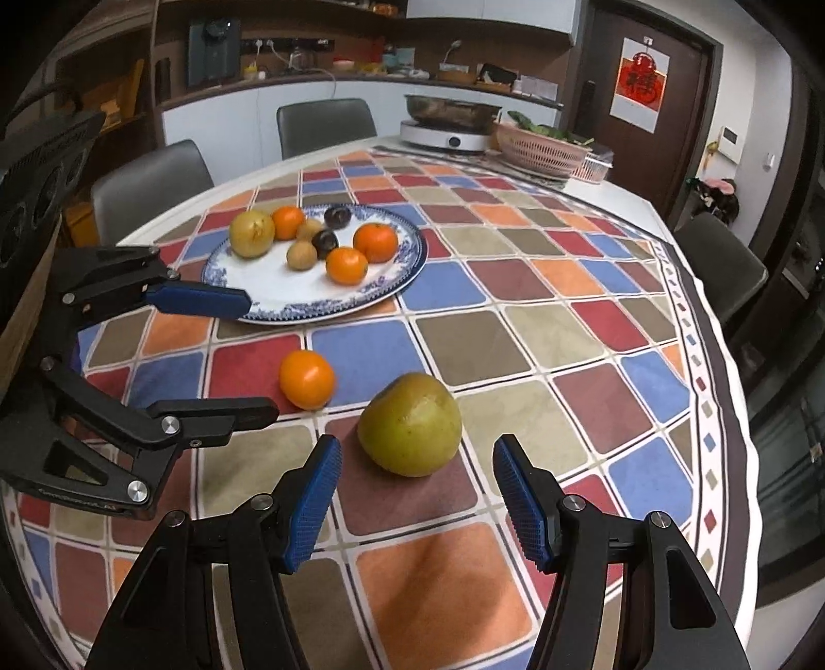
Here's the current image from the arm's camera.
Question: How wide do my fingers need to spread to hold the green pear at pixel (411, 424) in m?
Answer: roughly 0.046 metres

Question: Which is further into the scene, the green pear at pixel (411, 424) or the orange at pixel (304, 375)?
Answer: the orange

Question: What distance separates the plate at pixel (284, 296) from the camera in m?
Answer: roughly 0.239 metres

